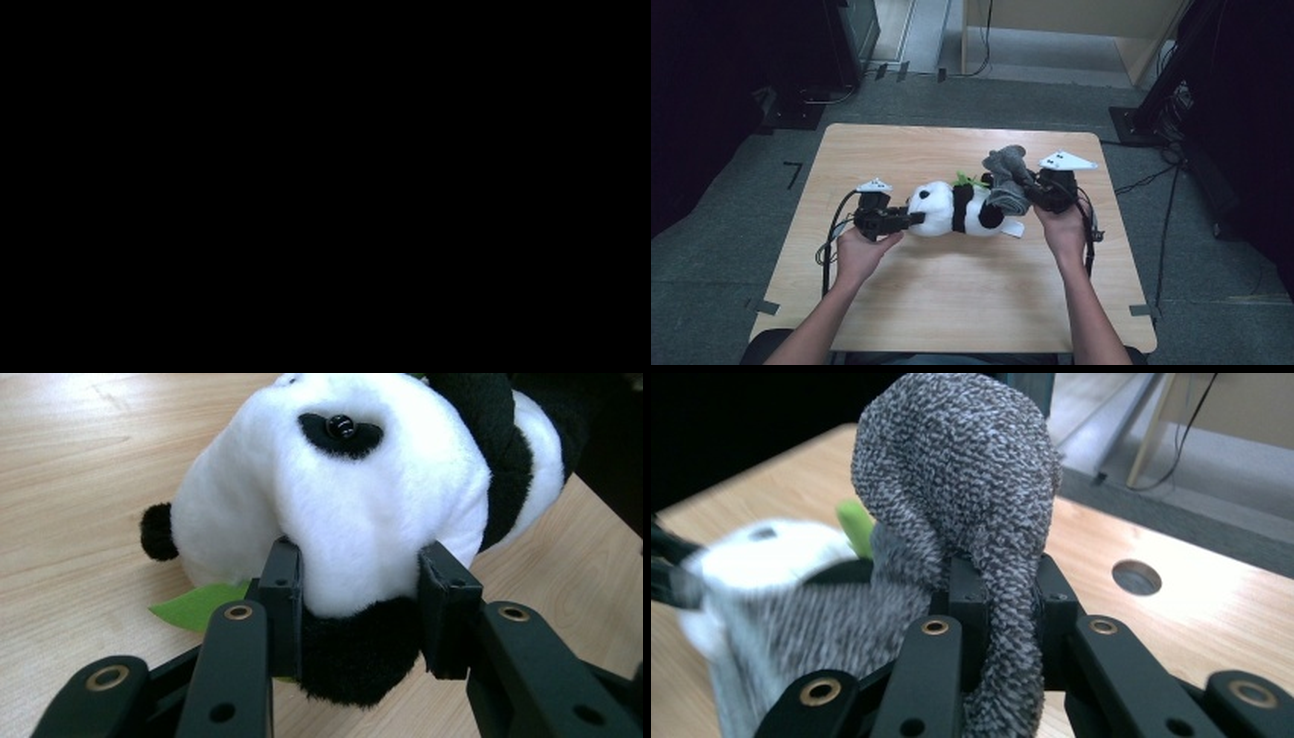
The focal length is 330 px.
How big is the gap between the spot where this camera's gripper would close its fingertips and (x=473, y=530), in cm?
4.9

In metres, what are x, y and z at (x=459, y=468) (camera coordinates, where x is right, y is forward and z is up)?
(0.046, 0.108, 0.029)

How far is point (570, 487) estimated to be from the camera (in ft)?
1.399

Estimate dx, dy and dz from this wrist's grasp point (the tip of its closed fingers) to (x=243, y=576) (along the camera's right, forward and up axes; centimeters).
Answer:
(-4.0, 1.4, 0.0)

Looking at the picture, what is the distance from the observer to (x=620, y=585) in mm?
354

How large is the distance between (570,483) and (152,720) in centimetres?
53.5

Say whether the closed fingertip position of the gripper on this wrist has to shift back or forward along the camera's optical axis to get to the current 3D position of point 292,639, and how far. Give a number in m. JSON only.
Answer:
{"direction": "back", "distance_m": 0.033}

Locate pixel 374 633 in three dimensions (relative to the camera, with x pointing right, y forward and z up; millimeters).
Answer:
(16, 95, -23)

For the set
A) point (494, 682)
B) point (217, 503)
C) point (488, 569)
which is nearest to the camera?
point (494, 682)

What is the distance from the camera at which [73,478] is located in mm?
184

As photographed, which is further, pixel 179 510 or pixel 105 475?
pixel 105 475

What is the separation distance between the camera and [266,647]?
6.2 centimetres

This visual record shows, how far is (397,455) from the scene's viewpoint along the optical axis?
10.5 cm

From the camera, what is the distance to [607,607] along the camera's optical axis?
322mm

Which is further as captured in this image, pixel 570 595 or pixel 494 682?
pixel 570 595

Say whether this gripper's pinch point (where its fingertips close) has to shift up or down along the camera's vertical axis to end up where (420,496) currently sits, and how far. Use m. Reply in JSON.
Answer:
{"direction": "up", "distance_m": 0.026}

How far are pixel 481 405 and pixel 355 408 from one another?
50mm

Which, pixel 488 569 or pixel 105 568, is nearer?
pixel 105 568

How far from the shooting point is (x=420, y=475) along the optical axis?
10.5 cm

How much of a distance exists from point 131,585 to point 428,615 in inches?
5.91

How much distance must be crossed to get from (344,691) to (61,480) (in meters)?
0.193

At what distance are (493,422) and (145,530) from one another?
152 millimetres

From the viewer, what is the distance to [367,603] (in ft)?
0.321

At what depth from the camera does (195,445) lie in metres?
0.228

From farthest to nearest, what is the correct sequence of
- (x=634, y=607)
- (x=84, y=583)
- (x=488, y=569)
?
1. (x=634, y=607)
2. (x=488, y=569)
3. (x=84, y=583)

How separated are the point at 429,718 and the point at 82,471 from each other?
0.249m

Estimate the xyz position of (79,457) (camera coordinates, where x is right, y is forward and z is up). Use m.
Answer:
(-0.142, 0.192, 0.058)
